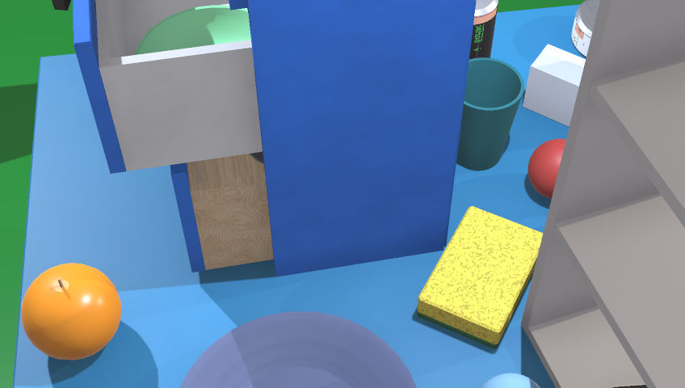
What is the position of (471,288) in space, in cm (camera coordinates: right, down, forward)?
(10.9, 7.9, 83.4)

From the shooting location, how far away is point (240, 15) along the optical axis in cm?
84.1

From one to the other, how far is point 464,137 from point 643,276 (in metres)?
0.273

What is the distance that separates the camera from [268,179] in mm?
775

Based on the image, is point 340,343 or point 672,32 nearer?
point 672,32

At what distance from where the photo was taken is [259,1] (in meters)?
0.640

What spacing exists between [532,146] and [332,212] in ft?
0.840

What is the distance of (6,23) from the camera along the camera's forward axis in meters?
2.462

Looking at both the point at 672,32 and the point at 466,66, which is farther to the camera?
the point at 466,66

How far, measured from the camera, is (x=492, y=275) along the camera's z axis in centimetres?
84.2

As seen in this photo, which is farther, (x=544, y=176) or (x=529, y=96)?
(x=529, y=96)

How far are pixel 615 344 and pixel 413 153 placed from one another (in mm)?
233

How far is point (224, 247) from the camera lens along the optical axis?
0.853m

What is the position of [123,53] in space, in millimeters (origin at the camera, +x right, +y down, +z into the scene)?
(-176, -112, 792)

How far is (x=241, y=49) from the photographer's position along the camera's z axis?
68.7 centimetres

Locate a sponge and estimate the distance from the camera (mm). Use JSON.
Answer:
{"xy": [481, 276], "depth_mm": 841}

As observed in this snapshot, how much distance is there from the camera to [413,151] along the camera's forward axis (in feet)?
2.567

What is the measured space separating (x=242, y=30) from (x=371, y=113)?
0.545 feet
